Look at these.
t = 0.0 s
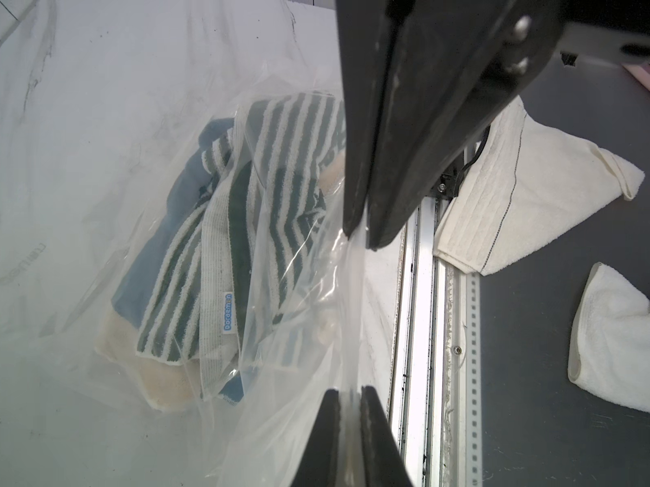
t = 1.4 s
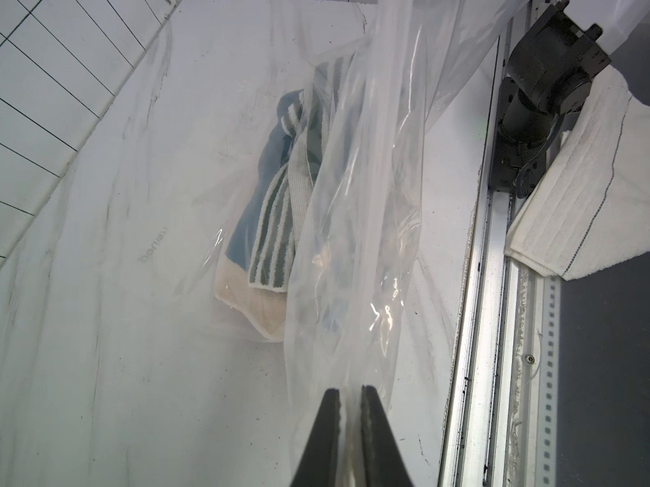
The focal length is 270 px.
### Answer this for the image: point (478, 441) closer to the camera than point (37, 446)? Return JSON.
{"answer": true}

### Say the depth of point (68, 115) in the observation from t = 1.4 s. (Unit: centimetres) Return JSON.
{"answer_cm": 52.3}

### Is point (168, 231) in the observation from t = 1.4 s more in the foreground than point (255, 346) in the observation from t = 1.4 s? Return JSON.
{"answer": false}

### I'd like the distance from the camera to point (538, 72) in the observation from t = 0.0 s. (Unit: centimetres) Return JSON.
{"answer_cm": 6.6}

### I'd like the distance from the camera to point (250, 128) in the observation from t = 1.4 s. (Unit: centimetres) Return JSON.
{"answer_cm": 46.9}

